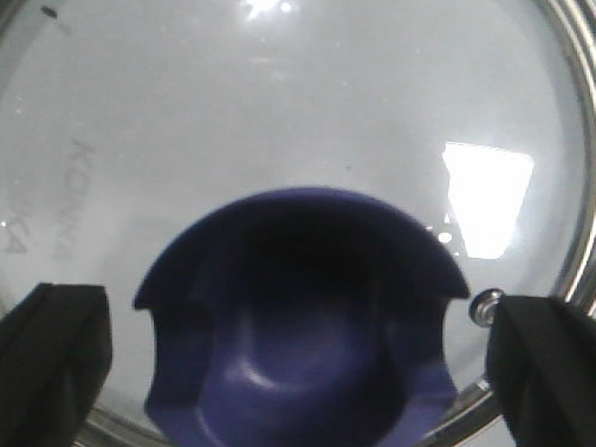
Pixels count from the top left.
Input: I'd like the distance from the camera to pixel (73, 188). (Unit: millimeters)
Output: about 148 millimeters
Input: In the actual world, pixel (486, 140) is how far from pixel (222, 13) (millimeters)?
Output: about 73 millimeters
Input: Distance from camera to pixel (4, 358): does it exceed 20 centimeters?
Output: no
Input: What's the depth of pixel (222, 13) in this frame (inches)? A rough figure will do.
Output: about 5 inches
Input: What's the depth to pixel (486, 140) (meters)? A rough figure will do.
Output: about 0.15 meters
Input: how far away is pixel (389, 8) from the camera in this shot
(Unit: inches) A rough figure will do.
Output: about 5 inches
